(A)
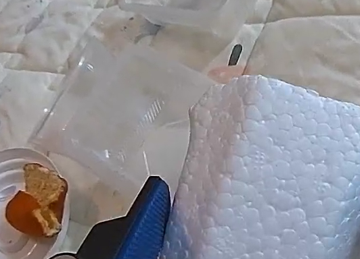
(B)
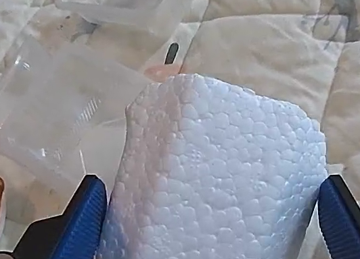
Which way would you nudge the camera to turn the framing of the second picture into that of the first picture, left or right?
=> left
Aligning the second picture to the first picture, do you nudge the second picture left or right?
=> right
